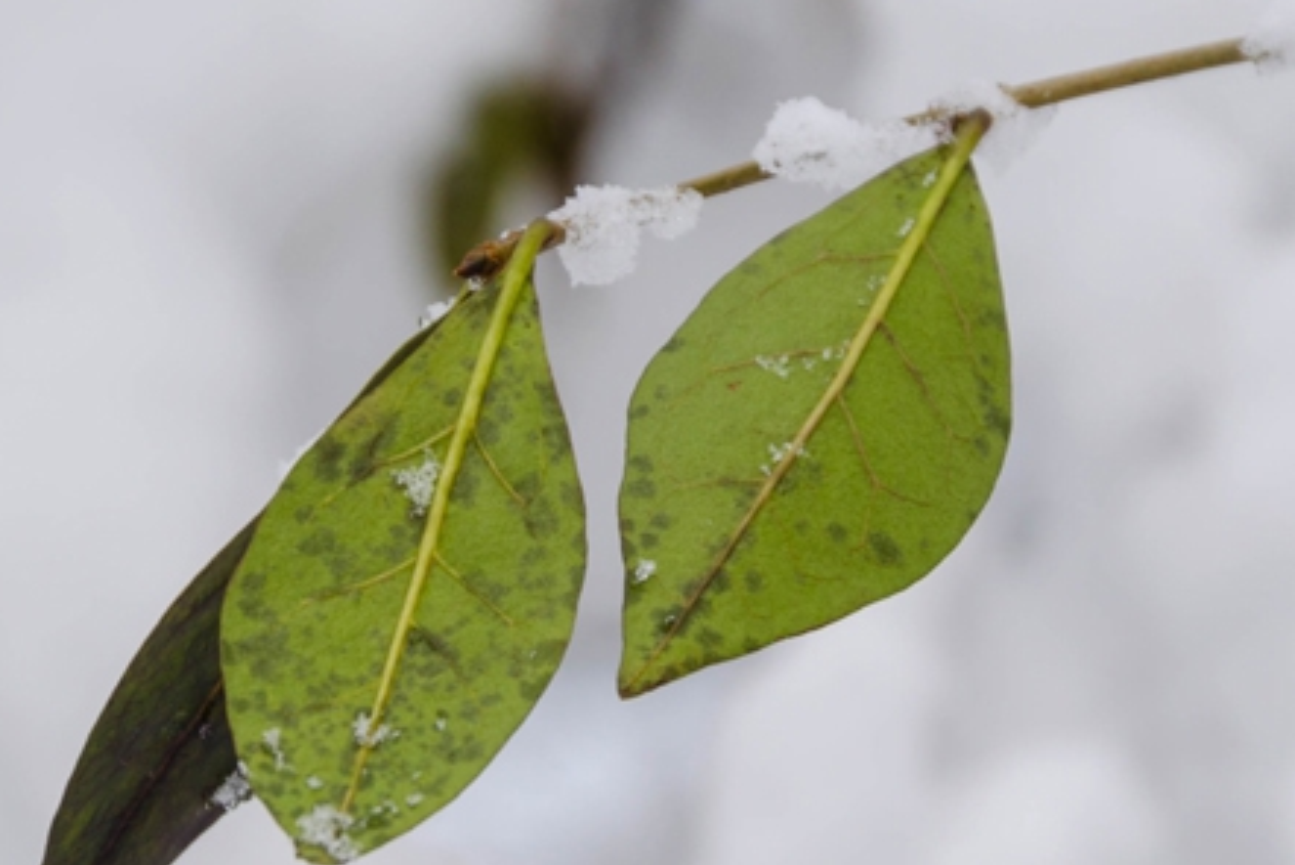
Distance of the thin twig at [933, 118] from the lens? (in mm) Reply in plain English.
The camera is 165 mm from the thin twig at [933, 118].
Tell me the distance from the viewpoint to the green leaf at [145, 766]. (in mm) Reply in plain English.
That's 160 mm.
